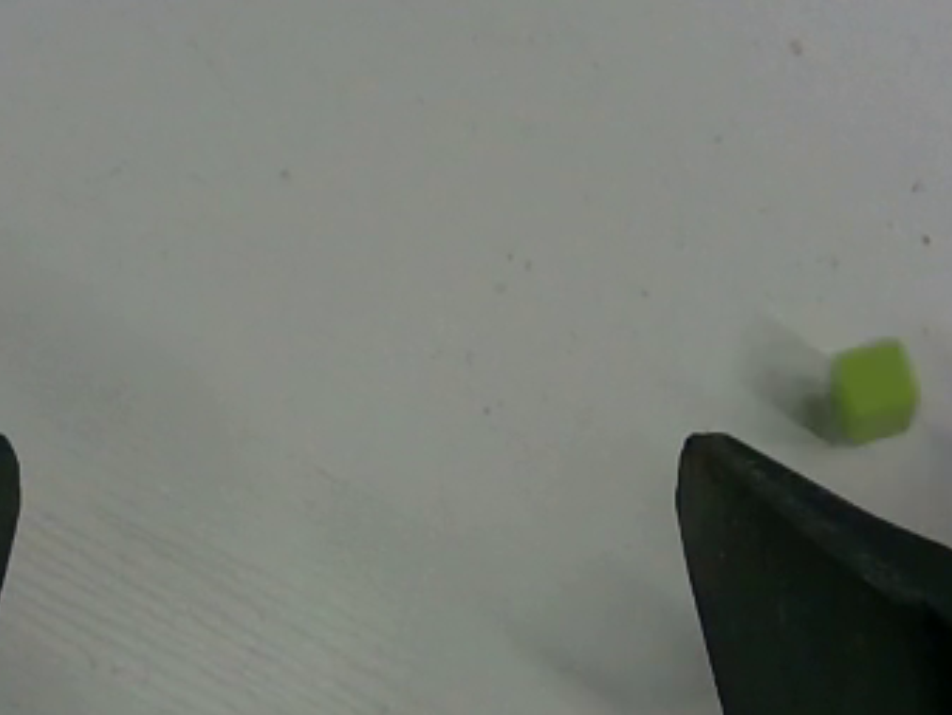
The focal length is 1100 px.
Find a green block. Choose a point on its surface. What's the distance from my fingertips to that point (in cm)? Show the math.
Where the fingertips would meet: pixel (335, 516), depth ≈ 14.8 cm
Green block: pixel (871, 402), depth ≈ 43.3 cm
Ahead = object depth − fingertip depth = 43.3 − 14.8 = 28.5 cm
Right of the fingertips ≈ 19.5 cm
Down from the fingertips ≈ 0.3 cm
Straight-line distance = √(ahead² + right² + down²) = √(28.5² + 19.5² + 0.3²) = 34.5 cm
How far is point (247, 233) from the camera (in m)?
0.333
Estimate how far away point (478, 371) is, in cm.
35.8
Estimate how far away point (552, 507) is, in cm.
35.6
